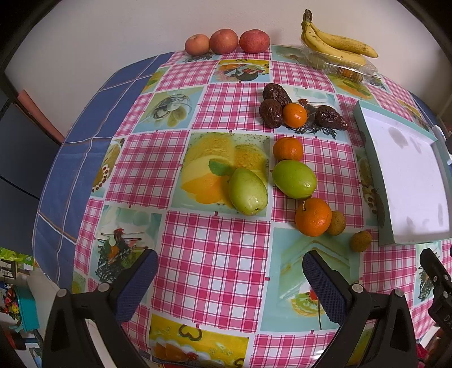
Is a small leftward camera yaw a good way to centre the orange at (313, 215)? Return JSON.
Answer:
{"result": "no"}
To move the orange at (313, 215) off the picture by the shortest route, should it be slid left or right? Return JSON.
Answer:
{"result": "right"}
